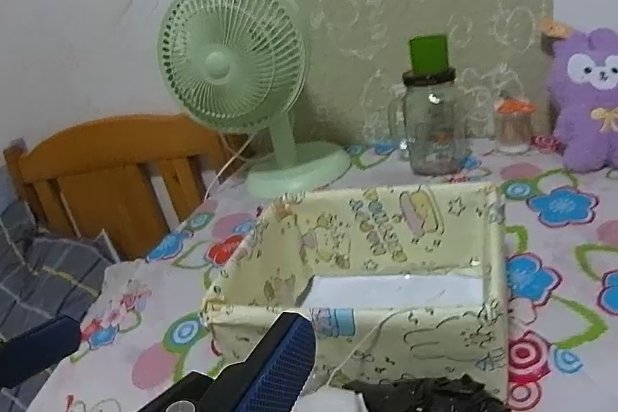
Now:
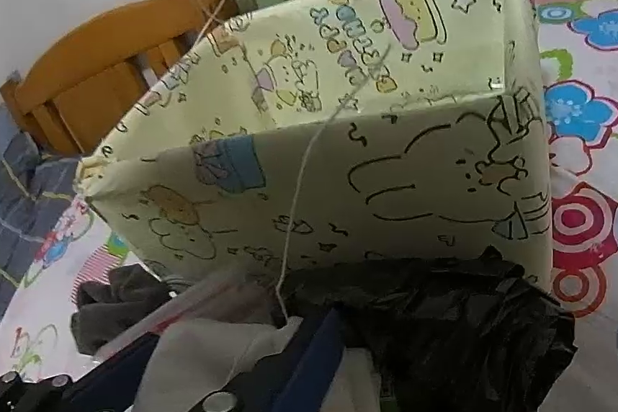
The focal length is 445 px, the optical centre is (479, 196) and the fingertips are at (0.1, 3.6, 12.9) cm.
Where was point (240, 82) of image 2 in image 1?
[292, 240]
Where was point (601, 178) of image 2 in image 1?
[542, 327]
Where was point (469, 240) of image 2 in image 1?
[461, 370]
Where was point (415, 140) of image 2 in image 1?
[441, 322]
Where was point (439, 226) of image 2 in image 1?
[446, 362]
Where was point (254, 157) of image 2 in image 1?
[352, 321]
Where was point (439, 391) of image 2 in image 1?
out of view
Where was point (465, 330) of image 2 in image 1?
out of view
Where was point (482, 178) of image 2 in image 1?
[473, 340]
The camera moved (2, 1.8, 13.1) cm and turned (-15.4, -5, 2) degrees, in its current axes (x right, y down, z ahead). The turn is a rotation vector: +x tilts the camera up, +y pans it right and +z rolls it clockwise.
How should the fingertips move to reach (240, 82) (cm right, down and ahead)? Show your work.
Match in image 1: (292, 240)
Lens distortion: too large to triangulate
Estimated depth ≈ 25.4 cm
Right of the camera ≈ -15.7 cm
Down from the camera ≈ -7.5 cm
From the fingertips = (right, down, depth) − fingertips = (-15.7, -7.5, 25.4) − (0.1, 3.6, 12.9) = (-15.8, -11.1, 12.5) cm
Between the fingers? no
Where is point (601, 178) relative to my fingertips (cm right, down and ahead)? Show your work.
Match in image 1: (542, 327)
Lens distortion: too large to triangulate
Estimated depth ≈ 22.4 cm
Right of the camera ≈ 6.3 cm
Down from the camera ≈ -1.0 cm
From the fingertips = (right, down, depth) − fingertips = (6.3, -1.0, 22.4) − (0.1, 3.6, 12.9) = (6.2, -4.6, 9.5) cm
Between the fingers? no
